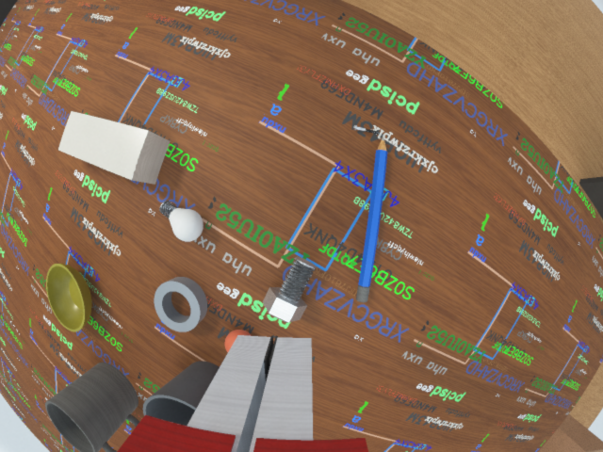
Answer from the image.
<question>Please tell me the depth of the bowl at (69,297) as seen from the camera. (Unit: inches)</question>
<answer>9.6 inches</answer>
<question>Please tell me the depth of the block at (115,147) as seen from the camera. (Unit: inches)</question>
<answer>7.7 inches</answer>
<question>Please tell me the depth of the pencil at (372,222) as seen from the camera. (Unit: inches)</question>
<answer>8.7 inches</answer>
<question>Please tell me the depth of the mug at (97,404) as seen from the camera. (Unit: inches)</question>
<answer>7.3 inches</answer>
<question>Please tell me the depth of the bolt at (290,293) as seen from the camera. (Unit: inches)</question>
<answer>8.4 inches</answer>
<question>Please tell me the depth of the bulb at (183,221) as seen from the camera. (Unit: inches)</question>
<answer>8.2 inches</answer>
